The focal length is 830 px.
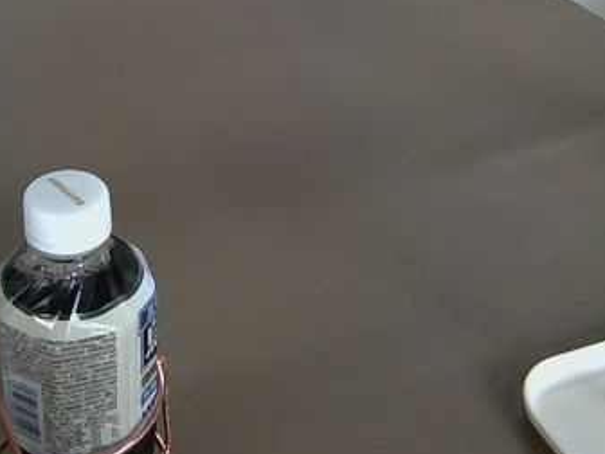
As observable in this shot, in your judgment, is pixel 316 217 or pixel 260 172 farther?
pixel 260 172

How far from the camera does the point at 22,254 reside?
294mm

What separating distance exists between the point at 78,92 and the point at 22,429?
0.546m

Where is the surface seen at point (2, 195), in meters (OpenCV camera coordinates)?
(-0.249, -0.025, 0.671)

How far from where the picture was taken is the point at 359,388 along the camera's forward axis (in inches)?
19.75

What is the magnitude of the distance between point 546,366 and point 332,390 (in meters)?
0.121

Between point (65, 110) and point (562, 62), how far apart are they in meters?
0.485

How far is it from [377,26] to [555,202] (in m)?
0.355

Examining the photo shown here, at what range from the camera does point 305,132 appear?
0.737 meters

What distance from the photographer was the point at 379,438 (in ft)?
1.552

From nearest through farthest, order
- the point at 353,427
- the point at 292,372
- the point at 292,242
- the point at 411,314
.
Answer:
the point at 353,427, the point at 292,372, the point at 411,314, the point at 292,242

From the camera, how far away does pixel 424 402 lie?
49.2 centimetres

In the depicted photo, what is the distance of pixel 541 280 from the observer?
22.61 inches

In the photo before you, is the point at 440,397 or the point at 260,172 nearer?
the point at 440,397

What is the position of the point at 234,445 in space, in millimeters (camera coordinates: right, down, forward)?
(-38, 120, 469)

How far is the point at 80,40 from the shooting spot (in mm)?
920

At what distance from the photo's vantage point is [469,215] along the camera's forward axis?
2.077ft

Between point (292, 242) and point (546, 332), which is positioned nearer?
point (546, 332)

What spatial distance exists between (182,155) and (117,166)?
0.057 metres

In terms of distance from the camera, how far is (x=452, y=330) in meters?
0.538

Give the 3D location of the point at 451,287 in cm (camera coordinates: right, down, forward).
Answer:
(9.8, 3.9, 57.1)

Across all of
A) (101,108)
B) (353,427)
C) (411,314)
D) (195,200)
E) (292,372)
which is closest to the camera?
(353,427)

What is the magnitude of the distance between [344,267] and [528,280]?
121 millimetres
